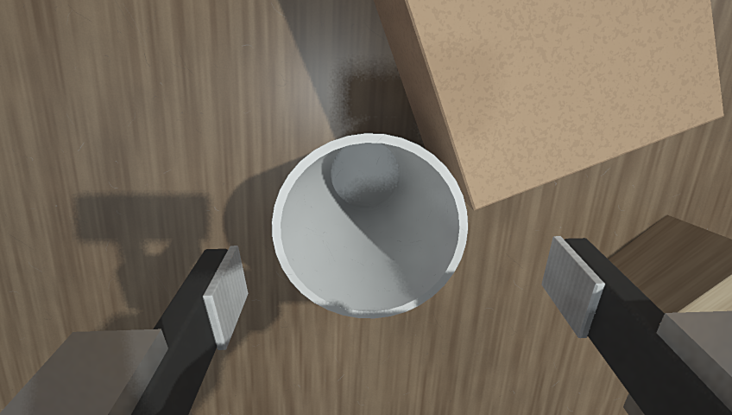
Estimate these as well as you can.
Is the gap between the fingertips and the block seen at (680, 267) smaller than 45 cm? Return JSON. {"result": true}
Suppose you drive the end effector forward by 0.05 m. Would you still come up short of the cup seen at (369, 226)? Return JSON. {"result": true}
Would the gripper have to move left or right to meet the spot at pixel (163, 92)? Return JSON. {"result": "left"}
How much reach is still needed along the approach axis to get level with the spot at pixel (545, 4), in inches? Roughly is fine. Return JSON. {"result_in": 2}
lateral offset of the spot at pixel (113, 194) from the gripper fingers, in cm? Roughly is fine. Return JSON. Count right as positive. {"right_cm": -17}
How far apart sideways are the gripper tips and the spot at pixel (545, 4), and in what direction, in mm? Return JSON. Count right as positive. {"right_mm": 55}
